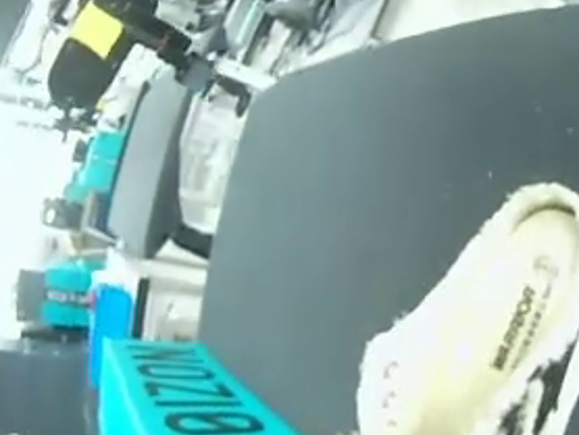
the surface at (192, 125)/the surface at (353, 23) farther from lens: surface at (353, 23)
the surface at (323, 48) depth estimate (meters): 2.04
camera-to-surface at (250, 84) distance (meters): 1.36
